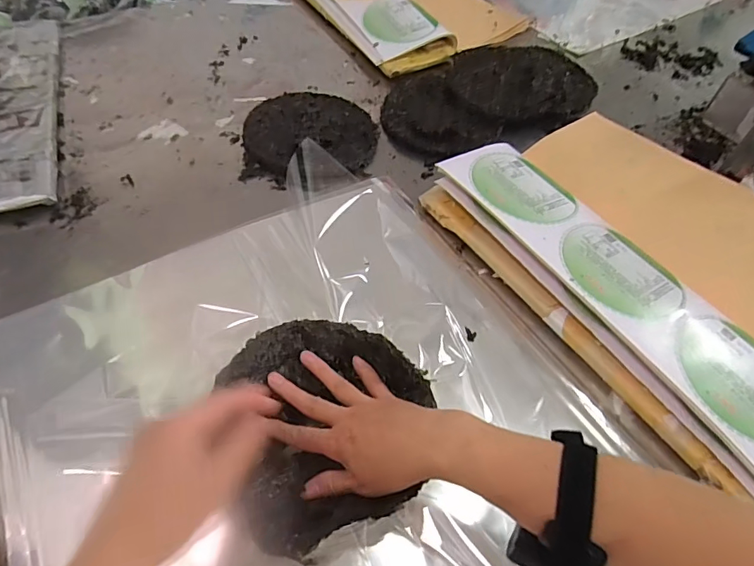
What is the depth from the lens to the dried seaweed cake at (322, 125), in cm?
73.3
